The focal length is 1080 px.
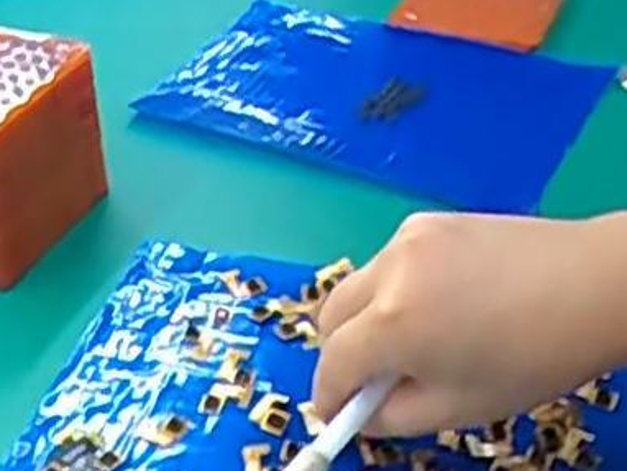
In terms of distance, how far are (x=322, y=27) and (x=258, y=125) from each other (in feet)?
0.42

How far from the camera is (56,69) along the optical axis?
0.47 m

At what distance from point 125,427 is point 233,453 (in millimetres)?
44

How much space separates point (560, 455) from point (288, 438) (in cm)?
9.6

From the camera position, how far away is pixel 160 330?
1.464 feet

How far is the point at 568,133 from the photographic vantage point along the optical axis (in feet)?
2.09

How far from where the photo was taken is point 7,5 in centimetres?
71.4

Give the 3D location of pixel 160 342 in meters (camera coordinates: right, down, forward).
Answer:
(-0.063, 0.044, 0.441)

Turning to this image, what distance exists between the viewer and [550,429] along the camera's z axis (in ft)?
1.30

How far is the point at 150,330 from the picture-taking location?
0.45 metres

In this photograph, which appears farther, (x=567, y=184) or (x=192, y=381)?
(x=567, y=184)

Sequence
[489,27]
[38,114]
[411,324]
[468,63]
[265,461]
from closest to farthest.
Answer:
1. [411,324]
2. [265,461]
3. [38,114]
4. [468,63]
5. [489,27]

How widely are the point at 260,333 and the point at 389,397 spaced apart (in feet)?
0.32

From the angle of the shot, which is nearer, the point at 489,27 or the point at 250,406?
the point at 250,406

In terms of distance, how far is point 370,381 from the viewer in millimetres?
353

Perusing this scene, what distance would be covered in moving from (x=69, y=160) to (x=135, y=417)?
0.14 metres

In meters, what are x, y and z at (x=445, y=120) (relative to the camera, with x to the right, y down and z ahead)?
(0.080, -0.070, 0.664)

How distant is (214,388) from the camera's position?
42.0 cm

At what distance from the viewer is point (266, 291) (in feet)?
1.52

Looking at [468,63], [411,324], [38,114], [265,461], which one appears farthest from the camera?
[468,63]

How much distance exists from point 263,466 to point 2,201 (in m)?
0.16

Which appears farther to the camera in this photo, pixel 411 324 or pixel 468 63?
pixel 468 63

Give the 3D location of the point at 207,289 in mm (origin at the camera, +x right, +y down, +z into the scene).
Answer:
(-46, 23, 465)
